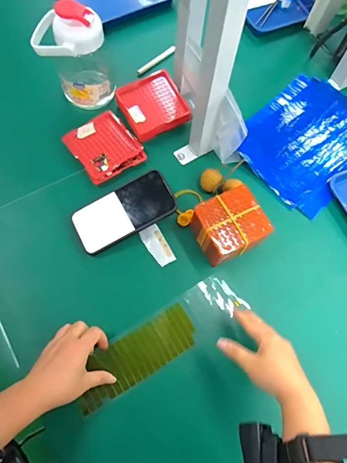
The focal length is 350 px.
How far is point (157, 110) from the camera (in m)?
0.612
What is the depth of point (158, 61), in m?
0.680
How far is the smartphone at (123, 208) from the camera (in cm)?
54.8
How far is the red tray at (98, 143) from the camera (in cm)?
60.3
